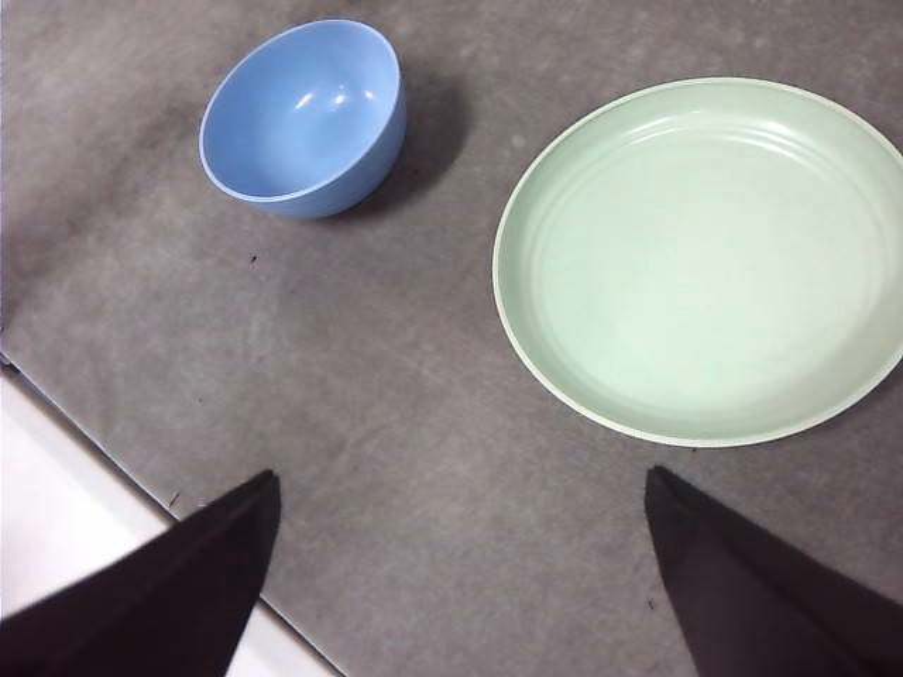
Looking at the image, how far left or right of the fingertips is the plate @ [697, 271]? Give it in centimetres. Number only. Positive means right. +12.0
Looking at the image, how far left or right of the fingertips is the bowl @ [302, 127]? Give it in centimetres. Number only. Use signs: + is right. -11.1
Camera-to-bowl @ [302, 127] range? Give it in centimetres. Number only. 44.0
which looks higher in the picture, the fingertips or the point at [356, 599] the fingertips
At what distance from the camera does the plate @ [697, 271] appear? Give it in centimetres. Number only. 32.6
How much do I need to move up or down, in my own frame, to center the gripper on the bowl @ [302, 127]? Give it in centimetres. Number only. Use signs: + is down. -4.7
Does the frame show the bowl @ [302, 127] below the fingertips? no
